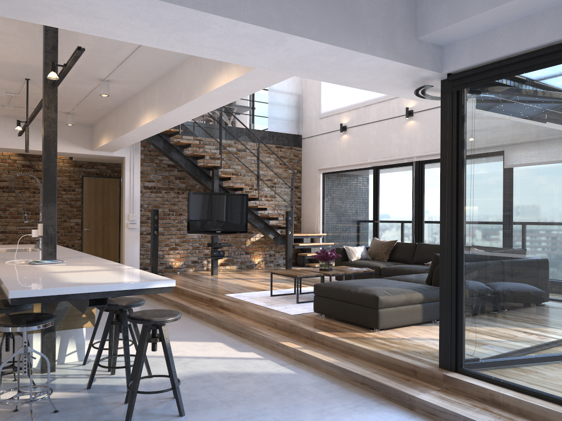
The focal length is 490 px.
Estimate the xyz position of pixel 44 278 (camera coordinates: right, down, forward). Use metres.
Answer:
(-1.34, 0.34, 2.75)

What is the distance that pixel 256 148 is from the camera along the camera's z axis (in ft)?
30.3

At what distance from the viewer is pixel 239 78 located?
13.2 feet

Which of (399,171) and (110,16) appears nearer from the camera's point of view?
(110,16)

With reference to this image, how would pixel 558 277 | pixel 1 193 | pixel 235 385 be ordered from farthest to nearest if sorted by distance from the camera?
pixel 1 193 → pixel 235 385 → pixel 558 277

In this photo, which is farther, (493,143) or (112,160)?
(112,160)

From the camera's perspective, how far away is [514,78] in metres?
3.05

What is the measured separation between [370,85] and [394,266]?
4.03 meters

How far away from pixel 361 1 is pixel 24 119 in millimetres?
6887

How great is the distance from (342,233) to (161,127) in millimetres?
4839

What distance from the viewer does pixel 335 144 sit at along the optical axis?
10.0 m

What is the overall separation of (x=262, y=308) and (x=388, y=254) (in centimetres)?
298

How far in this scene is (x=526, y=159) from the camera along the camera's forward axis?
9.79 feet

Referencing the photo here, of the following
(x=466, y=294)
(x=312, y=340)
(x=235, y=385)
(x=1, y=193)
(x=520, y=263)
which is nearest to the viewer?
(x=520, y=263)

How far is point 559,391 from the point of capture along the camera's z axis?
9.21 feet

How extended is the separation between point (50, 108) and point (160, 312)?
1.97 meters

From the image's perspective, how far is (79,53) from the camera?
3143 mm

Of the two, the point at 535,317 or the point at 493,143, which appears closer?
the point at 535,317

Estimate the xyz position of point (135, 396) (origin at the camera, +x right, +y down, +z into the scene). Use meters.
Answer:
(-0.90, 1.11, 3.02)

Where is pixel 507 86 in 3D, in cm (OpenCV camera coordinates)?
(144, -83, 309)

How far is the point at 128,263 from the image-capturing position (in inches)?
350

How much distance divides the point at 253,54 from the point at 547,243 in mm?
2082

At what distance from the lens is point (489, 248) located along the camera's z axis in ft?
10.4
